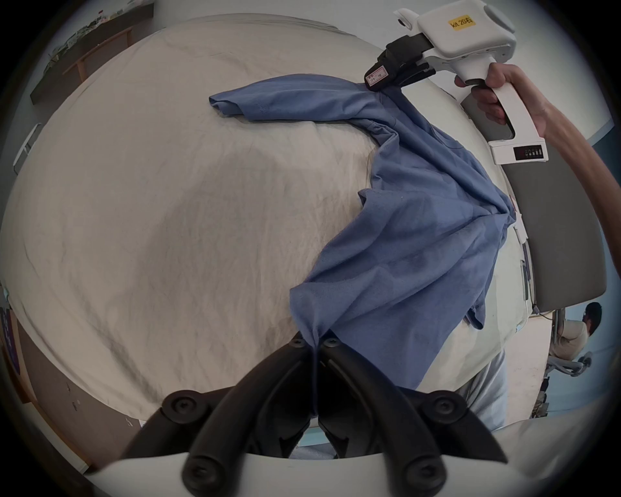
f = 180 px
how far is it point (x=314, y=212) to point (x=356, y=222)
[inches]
1.3 in or so.
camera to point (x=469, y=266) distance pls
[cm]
Roughly 16.1 cm from the viewpoint.
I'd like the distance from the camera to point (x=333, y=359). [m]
About 0.075 m.
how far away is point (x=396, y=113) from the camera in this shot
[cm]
It's 19.7 cm away.
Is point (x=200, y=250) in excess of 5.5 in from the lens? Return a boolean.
false
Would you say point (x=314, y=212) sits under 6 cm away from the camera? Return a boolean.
false
